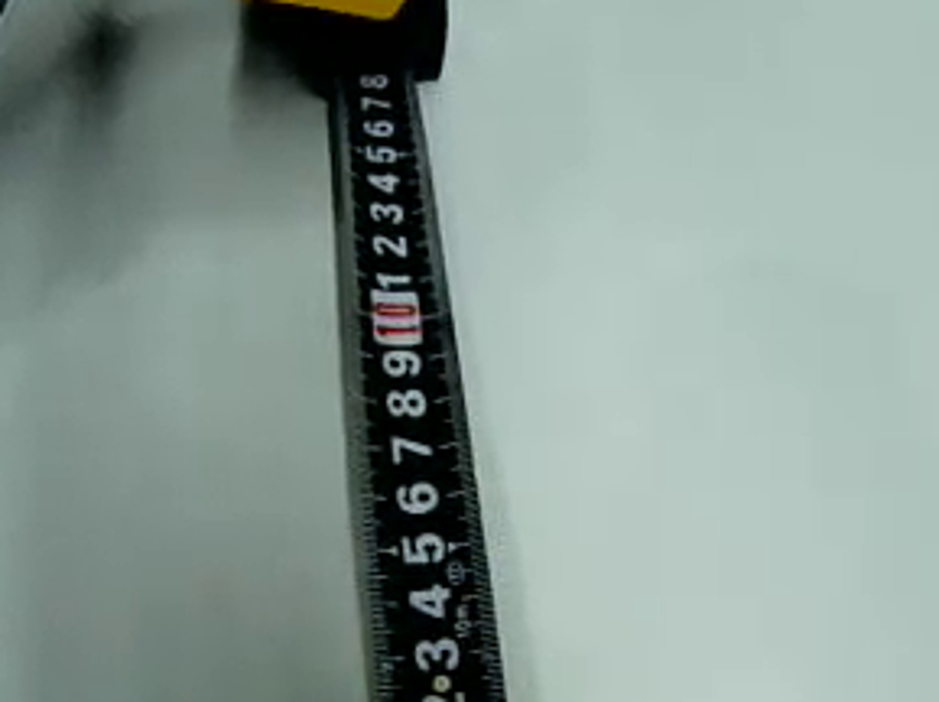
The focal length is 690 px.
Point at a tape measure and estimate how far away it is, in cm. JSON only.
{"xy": [433, 654], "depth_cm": 11.1}
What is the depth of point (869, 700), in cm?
12.3
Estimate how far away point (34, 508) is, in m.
0.148
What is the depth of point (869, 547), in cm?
13.3
